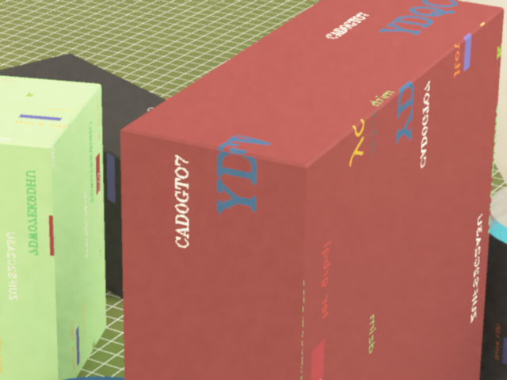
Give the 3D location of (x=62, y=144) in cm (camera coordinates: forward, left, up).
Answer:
(80.7, 8.0, 1.9)

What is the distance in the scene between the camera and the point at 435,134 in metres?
0.621

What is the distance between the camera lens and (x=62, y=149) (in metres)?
0.807

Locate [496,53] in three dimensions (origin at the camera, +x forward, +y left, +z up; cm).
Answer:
(66.2, -8.3, 4.7)

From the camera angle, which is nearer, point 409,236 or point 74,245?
point 409,236

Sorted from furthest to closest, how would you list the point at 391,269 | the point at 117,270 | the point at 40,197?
the point at 117,270
the point at 40,197
the point at 391,269

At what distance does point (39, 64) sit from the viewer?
3.355 feet

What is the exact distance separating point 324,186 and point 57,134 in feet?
0.913

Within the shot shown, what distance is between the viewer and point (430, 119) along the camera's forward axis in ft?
2.015

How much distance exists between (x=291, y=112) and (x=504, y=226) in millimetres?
212

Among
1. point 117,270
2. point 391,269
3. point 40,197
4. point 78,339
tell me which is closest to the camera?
point 391,269

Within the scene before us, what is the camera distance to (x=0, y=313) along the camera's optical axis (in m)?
0.827

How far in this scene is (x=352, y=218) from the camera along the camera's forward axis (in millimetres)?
569

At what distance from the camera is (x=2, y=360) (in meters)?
0.836

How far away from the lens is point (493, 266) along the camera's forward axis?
0.761 m

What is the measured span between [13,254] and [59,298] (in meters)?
0.029

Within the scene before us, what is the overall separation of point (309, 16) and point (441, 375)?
0.135m

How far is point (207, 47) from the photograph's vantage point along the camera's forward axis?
4.187 ft

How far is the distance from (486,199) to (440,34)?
0.077 m

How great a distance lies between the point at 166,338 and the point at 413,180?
9.7 centimetres

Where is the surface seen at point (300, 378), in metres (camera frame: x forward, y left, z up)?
(0.556, -0.014, -0.055)

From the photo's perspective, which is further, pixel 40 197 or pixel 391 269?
pixel 40 197
